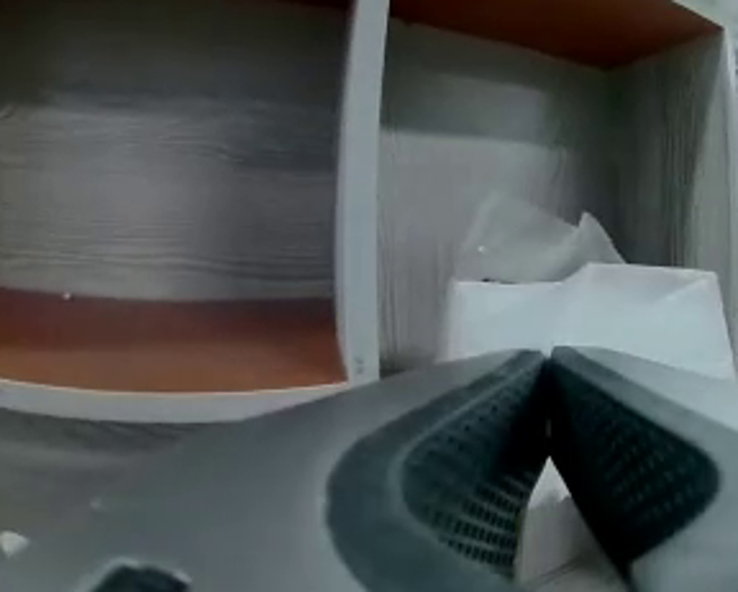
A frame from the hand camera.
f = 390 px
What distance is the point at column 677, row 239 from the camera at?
Roughly 0.236 m.
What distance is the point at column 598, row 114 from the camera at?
Roughly 0.272 m.
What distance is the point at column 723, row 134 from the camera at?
Roughly 0.173 m.
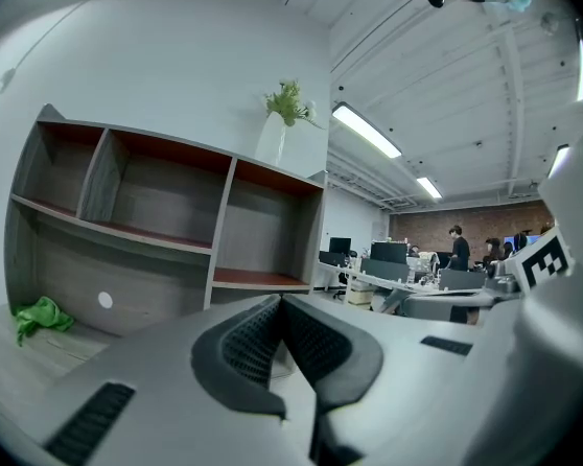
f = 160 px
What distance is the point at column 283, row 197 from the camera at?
Roughly 0.499 m.
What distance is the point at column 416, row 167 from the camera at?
Roughly 2.610 m.
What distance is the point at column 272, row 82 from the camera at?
Roughly 0.468 m.
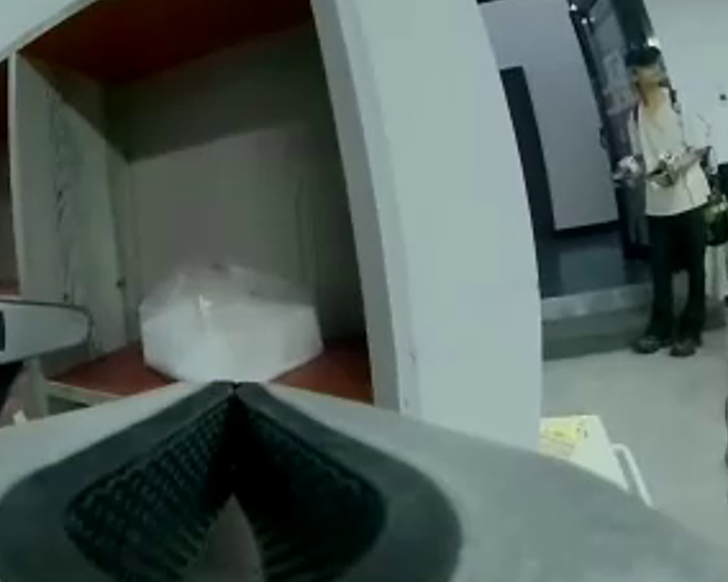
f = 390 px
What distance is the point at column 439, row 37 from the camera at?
Roughly 0.257 m.
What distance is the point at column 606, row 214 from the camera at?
Roughly 3.318 m.
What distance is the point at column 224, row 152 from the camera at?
Roughly 0.300 m.
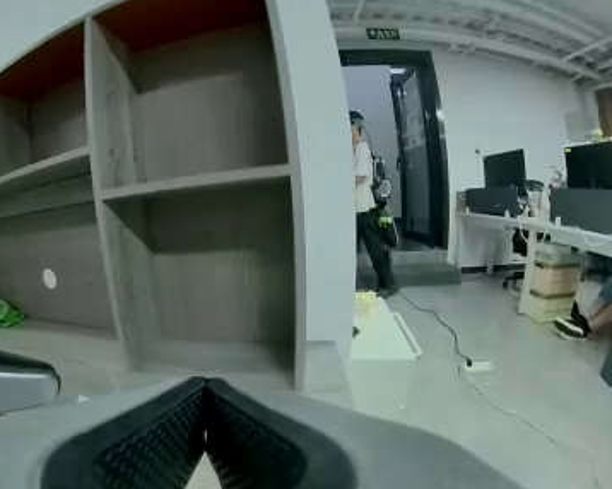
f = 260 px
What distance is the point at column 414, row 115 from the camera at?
Roughly 3.438 m.
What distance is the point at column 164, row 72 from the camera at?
Roughly 0.348 m.
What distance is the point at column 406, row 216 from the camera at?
Roughly 3.981 m.
